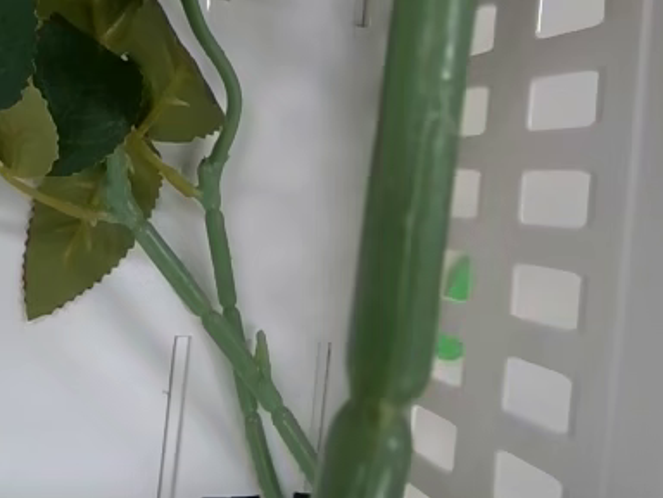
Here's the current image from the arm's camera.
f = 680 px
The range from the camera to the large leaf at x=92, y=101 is 14.9cm.
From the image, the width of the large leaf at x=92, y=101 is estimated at 2.3cm.
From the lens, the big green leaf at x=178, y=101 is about 16.0cm away.
